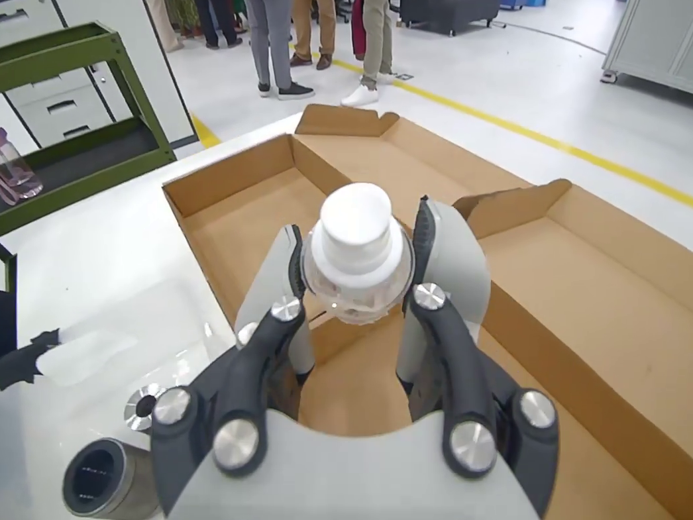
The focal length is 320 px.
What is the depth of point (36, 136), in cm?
136.9
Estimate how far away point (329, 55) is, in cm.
252.2
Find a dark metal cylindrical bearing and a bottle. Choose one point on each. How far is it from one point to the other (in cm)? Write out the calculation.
Dark metal cylindrical bearing: at (118, 479), depth: about 20.6 cm
Bottle: at (357, 260), depth: about 9.0 cm
Offset across the image: about 23.7 cm
Depth offset = 20.6 - 9.0 = 11.6 cm
Straight-line distance = sqrt(offset across the image^2 + depth offset^2) = sqrt(23.7^2 + 11.6^2) = 26.4 cm
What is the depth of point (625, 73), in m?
1.925
